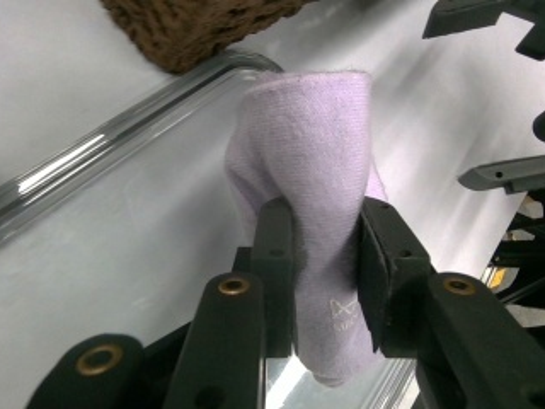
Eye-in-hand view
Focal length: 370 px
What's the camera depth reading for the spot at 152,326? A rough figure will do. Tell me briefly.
Estimated at 0.15 m.
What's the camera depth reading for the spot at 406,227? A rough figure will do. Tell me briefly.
Estimated at 0.09 m.
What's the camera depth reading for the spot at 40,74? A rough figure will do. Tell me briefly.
Estimated at 0.14 m.
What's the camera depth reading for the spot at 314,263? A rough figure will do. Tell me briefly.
Estimated at 0.10 m.
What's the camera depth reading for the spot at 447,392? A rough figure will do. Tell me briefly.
Estimated at 0.06 m.
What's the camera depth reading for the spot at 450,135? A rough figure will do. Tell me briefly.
Estimated at 0.27 m.
